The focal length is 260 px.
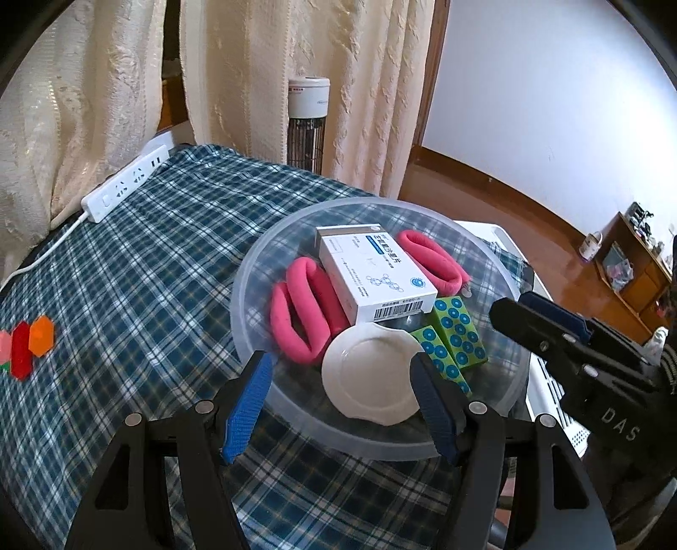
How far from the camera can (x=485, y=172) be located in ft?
6.488

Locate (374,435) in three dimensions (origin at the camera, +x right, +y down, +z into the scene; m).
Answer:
(0.021, 0.091, 0.141)

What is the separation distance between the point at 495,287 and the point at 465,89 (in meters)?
2.356

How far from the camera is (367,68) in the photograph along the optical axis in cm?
70.9

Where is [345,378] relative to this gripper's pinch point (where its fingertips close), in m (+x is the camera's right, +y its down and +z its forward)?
(0.003, 0.018, 0.013)

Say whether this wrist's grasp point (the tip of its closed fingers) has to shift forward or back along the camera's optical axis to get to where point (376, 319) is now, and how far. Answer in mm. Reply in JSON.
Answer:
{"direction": "forward", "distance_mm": 39}

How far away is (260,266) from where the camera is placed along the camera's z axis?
0.190m

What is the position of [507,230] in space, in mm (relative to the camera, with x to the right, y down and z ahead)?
(1306, -439, 1700)

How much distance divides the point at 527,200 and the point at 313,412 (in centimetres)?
263.7

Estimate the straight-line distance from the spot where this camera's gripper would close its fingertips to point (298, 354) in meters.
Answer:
0.040

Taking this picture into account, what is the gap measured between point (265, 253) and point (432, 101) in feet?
8.035

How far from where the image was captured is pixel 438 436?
77 millimetres

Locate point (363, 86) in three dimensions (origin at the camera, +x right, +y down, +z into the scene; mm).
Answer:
(89, -752, 765)

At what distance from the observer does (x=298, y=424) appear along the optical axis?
0.384 ft

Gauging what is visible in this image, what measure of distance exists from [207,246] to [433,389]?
0.234 meters

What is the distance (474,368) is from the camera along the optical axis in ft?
0.574

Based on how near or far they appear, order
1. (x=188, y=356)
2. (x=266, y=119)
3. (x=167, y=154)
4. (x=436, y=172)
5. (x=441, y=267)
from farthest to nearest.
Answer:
(x=436, y=172)
(x=266, y=119)
(x=167, y=154)
(x=441, y=267)
(x=188, y=356)

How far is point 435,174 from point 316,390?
2434 mm

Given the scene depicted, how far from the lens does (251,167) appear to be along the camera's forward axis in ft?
1.144

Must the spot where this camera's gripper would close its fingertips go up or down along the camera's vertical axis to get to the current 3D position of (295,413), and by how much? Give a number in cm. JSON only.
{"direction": "down", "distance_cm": 2.9}

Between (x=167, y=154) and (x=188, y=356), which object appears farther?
(x=167, y=154)

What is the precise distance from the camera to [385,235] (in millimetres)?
228

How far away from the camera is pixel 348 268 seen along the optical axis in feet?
0.601

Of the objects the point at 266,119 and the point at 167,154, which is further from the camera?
the point at 266,119

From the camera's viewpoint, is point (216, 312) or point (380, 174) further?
point (380, 174)

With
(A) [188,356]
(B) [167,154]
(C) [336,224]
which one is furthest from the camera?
(B) [167,154]

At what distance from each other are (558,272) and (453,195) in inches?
42.08
